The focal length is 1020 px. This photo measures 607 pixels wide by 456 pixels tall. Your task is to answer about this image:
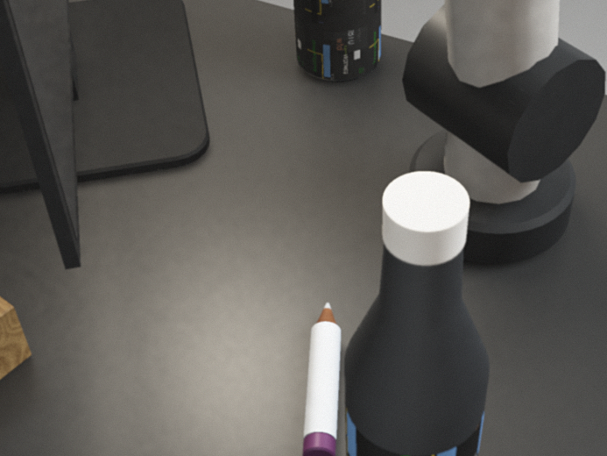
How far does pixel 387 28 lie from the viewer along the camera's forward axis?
234.3 cm

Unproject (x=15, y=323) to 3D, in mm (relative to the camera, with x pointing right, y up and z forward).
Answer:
(-164, -54, 584)

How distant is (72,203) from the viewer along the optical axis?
0.530 meters

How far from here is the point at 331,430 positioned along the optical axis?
21.47 inches

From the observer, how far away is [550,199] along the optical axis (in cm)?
63.2

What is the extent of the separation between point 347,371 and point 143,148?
350 millimetres

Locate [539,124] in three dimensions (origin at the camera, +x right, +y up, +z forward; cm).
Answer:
(13.2, 5.8, 56.8)

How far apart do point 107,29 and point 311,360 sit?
37.9 cm

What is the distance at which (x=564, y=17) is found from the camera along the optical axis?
2344mm

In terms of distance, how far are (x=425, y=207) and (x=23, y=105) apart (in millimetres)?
198

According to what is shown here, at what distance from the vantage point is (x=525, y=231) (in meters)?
0.621

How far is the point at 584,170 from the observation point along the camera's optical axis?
70.0 centimetres

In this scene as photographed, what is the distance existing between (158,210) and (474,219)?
0.213 metres

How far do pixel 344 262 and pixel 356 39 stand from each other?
0.191 metres

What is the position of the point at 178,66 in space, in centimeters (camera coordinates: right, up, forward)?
(-9.7, 12.5, 78.8)

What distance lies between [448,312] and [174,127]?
39.9 cm

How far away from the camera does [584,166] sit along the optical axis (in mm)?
704

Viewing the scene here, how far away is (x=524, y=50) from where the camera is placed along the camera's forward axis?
0.546m
